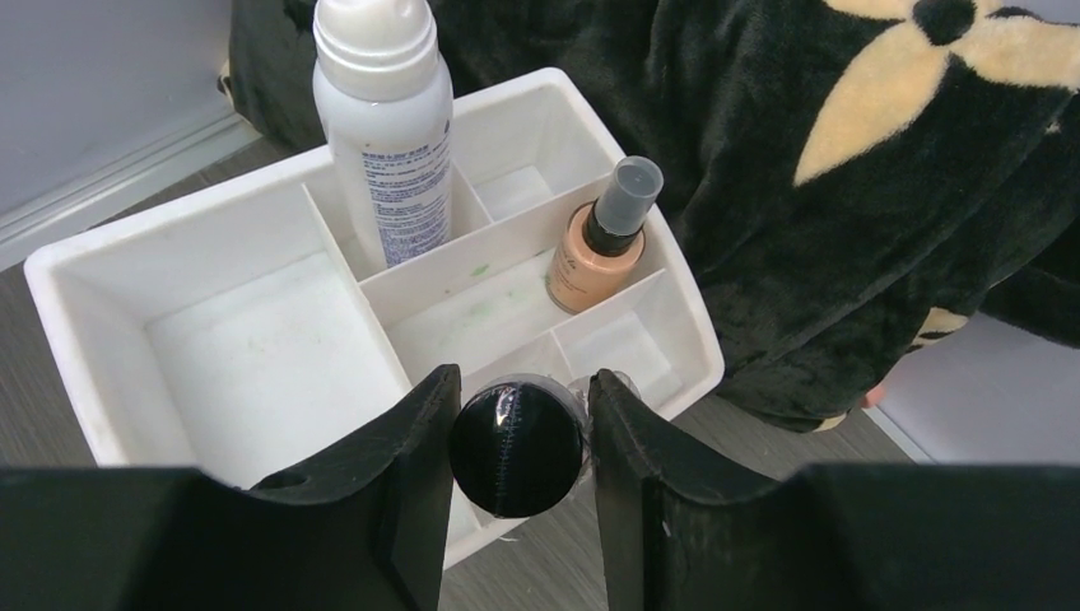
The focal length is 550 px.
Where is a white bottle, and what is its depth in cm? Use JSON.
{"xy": [389, 127], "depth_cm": 17.4}
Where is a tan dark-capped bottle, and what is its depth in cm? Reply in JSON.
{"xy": [592, 248], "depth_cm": 23.9}
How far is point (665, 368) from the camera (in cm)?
27.0
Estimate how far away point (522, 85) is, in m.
0.26
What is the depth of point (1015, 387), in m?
0.41
